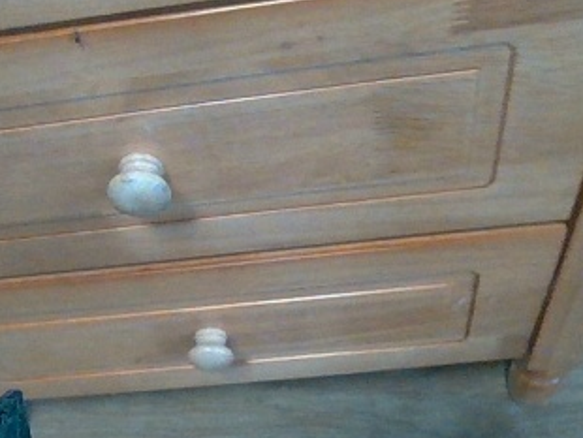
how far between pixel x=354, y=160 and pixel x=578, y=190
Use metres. Around 0.108 metres.
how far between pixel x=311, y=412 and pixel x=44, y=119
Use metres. Around 0.370 metres.
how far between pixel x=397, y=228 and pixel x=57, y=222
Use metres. Around 0.158 metres.
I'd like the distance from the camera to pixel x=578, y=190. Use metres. 0.343 metres.
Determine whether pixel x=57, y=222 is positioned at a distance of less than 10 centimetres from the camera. No
